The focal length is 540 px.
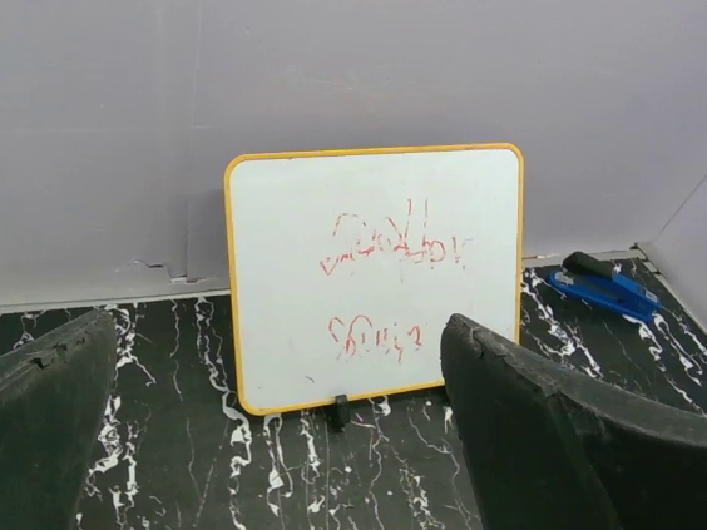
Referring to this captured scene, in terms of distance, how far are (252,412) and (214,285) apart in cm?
20.2

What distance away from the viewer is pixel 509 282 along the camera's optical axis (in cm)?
67.5

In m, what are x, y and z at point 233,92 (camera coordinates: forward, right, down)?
(0.542, -0.123, -0.177)

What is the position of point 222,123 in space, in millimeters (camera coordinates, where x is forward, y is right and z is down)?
(565, -140, -151)

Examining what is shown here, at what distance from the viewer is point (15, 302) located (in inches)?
24.60

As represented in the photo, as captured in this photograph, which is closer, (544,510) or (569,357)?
(544,510)

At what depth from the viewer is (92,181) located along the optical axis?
0.557m

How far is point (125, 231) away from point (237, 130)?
7.32 inches

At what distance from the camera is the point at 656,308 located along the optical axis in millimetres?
838

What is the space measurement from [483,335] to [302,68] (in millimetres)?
483

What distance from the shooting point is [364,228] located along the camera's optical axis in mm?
592

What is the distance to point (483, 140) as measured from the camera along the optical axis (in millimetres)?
705

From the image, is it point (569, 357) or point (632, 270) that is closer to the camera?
point (569, 357)

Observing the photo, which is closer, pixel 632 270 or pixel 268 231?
pixel 268 231

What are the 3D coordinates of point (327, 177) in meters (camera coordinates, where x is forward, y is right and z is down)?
(0.566, -0.028, -0.092)

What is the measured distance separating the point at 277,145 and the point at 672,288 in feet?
2.385

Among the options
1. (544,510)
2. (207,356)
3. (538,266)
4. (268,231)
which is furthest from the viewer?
(538,266)

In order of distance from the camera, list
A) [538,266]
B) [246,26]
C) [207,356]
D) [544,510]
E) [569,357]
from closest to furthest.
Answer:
[544,510], [246,26], [207,356], [569,357], [538,266]

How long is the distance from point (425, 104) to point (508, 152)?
10.9 cm

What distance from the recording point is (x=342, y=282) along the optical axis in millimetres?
593

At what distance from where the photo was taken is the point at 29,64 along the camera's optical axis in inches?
17.75

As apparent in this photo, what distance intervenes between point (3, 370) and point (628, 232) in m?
1.020

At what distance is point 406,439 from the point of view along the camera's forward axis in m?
0.630
